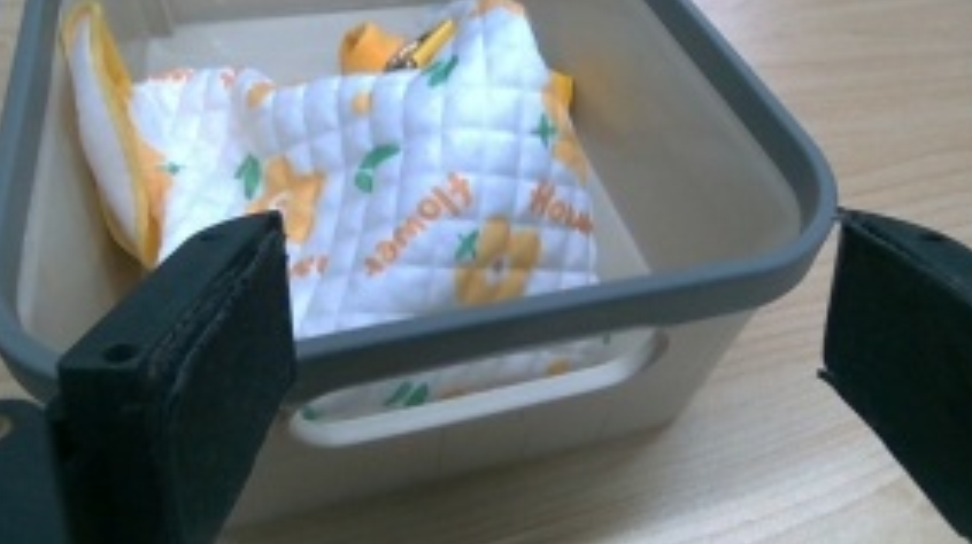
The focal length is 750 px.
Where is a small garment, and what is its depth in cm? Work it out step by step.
Location: (415, 160)
Edges: (93, 170), (586, 162)
Apparent size = √((586 - 93)² + (170 - 162)²) = 493 px
Real size ≈ 13.2 cm
Depth = focal length · real size / apparent size = 750 · 13.2 / 493 = 20.1 cm
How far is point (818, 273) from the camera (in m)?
0.285
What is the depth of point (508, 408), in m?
0.177
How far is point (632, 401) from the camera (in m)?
0.201
